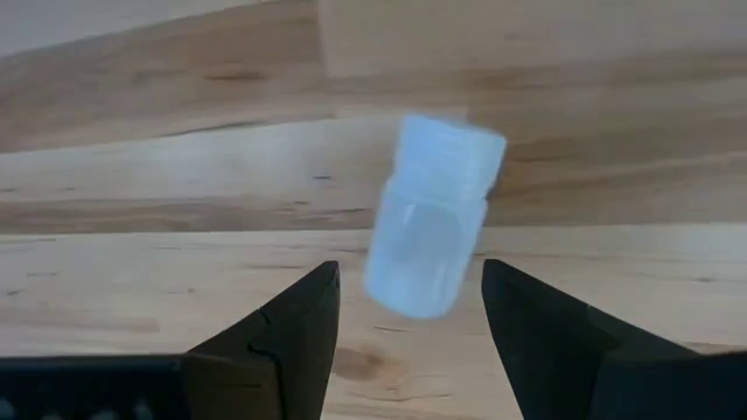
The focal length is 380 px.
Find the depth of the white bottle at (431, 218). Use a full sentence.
The white bottle at (431, 218) lies at roughly 117 mm from the camera.
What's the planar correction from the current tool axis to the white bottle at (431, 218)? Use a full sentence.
Lining up the fingers on the white bottle at (431, 218) means moving them 5 mm right and 12 mm up.
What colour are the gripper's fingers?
Black
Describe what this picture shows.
A translucent whitish plastic bottle with no cap lies on a wooden surface, with two dark gripper fingers reaching in from the bottom of the view.
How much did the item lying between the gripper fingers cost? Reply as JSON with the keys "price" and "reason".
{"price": null, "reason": "The photo doesn't show what the item cost."}
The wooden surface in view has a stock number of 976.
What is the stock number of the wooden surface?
976
